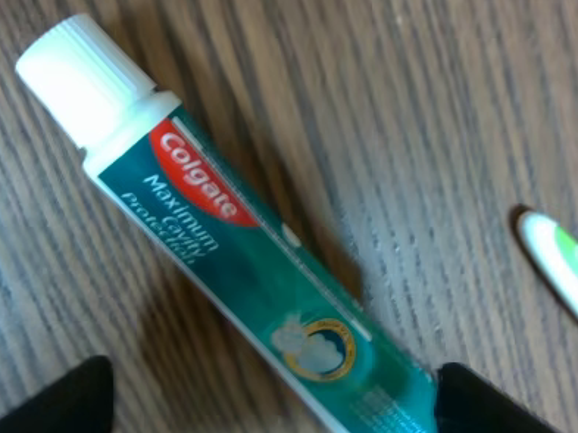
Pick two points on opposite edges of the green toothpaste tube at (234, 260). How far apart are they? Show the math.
True size ≈ 2.2 cm
Opposite edges: (203, 289), (279, 220)
Size in pixels = √((279 - 203)² + (289 - 220)²) = 103 px
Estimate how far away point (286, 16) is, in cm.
11.1
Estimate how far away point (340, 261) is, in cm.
12.3
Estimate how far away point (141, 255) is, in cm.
11.2
